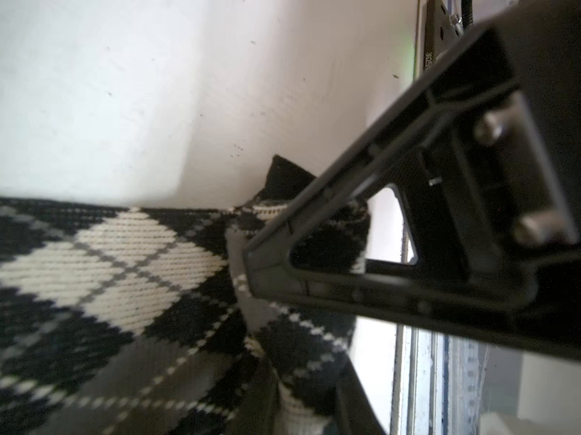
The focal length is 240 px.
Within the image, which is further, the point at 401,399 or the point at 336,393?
the point at 401,399

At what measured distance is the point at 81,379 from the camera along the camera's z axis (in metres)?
0.069

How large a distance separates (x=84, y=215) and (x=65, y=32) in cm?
5.6

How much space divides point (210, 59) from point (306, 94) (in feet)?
0.177

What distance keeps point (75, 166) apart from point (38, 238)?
0.074 ft

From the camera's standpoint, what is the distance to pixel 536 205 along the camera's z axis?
42 millimetres

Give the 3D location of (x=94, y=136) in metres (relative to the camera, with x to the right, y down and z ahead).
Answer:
(-0.063, -0.025, 0.083)

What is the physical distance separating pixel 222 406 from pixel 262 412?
35mm

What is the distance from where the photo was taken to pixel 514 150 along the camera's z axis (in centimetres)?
4.4

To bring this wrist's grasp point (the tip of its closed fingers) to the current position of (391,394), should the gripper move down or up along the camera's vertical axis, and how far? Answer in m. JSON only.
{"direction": "down", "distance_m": 0.057}

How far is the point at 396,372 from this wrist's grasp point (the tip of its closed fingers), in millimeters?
106

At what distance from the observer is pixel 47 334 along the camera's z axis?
6.7 centimetres

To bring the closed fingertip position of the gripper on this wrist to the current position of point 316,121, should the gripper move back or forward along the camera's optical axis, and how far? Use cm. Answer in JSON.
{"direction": "forward", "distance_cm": 4.7}

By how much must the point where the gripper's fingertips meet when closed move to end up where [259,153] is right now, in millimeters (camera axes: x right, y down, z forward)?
(-20, -79, 23)

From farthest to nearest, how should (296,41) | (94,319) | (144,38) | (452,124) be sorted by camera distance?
1. (296,41)
2. (144,38)
3. (94,319)
4. (452,124)

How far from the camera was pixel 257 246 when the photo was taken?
0.072 meters

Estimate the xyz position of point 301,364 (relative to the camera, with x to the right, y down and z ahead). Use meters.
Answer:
(0.003, 0.038, 0.067)

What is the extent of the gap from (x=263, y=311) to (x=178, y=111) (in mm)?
78

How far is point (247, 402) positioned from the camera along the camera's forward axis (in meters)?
0.065

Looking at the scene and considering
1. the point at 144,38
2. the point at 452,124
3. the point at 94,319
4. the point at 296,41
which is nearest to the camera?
the point at 452,124

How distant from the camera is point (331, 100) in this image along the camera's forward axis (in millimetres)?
150

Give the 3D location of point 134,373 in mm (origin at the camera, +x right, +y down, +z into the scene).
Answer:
(-46, 44, 76)

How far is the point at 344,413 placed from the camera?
0.199ft

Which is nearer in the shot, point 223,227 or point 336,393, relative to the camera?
point 336,393

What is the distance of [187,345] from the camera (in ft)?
0.278

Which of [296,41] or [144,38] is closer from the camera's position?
[144,38]
